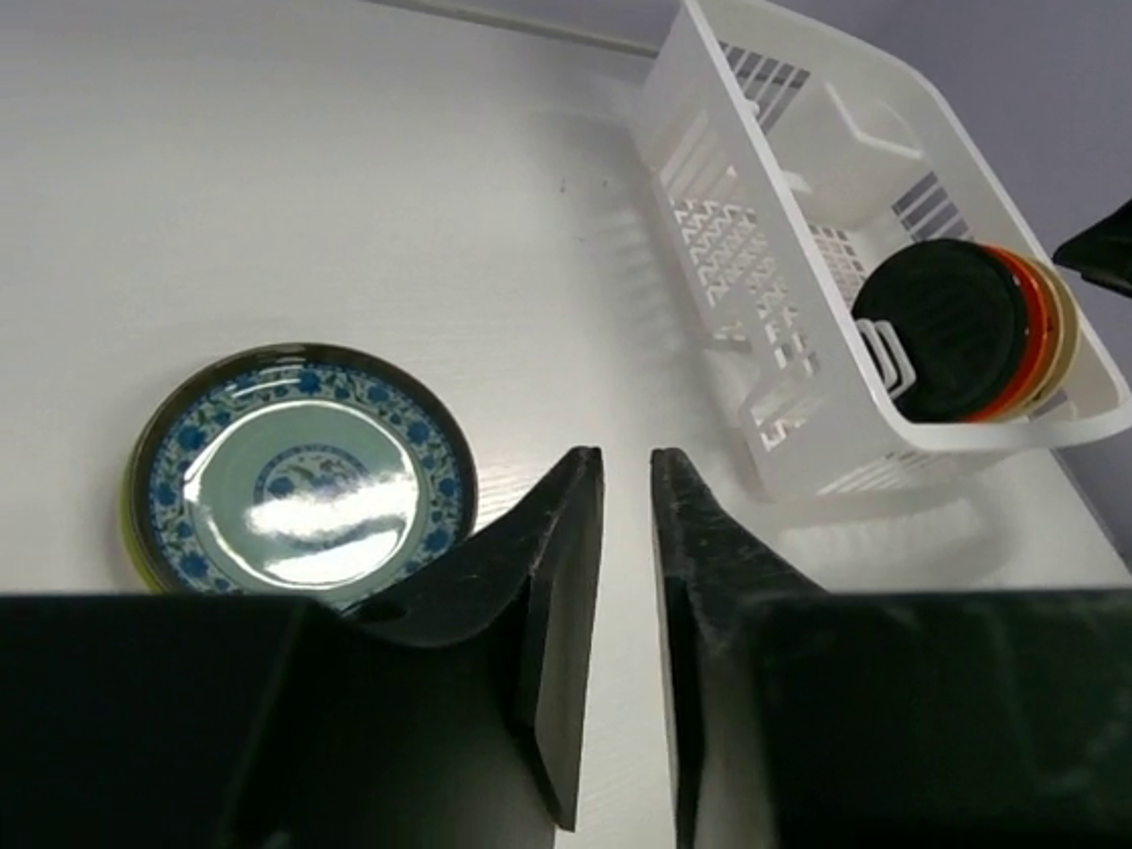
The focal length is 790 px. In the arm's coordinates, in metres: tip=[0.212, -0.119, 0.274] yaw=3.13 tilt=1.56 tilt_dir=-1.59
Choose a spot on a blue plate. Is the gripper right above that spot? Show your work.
Blue plate: at (304, 469)
Where the gripper would land: (328, 757)
Gap right in the image ≈ -0.043 m
Gap up in the image ≈ 0.122 m
Image right, in the arm's axes = (cos(yaw), sin(yaw)) = (cos(3.13), sin(3.13)) = (-1.000, 0.012)
Image up, in the arm's axes = (-sin(yaw), cos(yaw)) = (-0.012, -1.000)
Move = gap right × image right + gap up × image up = -0.043 × (-1.000, 0.012) + 0.122 × (-0.012, -1.000) = (0.042, -0.123) m
New position = tip + move = (0.212, -0.119) + (0.042, -0.123) = (0.254, -0.242) m
Length of the move = √(0.042² + (-0.123)²) = 0.130 m
Lined up (within 0.02 m)? 0.130 ≥ 0.02, so no
